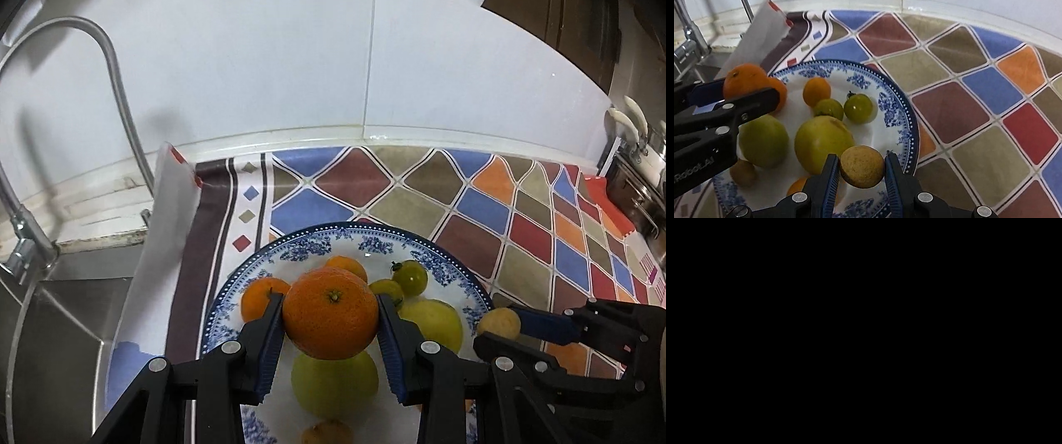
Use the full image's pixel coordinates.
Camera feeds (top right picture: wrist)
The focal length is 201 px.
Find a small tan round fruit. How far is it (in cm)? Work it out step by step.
Pixel: (861, 167)
Edges: (862, 145), (862, 189)
Size in pixels = 189 − 145 = 44 px
True size ≈ 2.6 cm
Depth = focal length × true size / size in pixels = 201 × 2.6 / 44 = 11.9 cm
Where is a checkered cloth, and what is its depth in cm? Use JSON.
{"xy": [1005, 126], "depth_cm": 18.0}
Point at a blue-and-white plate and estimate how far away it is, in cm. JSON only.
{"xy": [896, 109], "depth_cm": 19.5}
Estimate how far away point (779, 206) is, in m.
0.07
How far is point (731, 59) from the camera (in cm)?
24.7
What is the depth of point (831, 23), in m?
0.31
